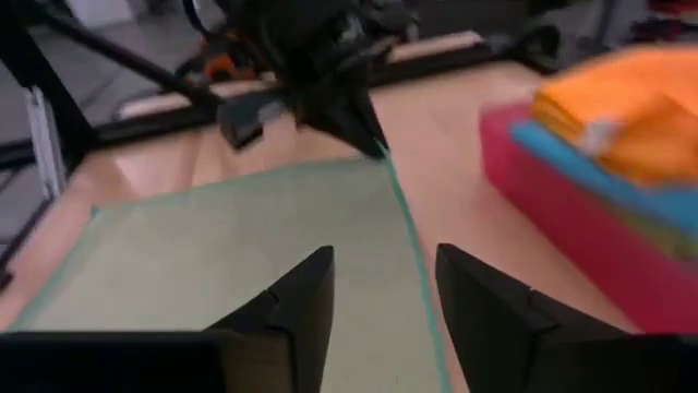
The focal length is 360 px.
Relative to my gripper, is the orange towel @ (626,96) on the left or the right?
right

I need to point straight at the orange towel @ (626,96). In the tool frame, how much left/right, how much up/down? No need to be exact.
0.18 meters right, 0.04 meters up

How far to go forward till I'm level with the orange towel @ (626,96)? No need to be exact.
approx. 0.16 meters

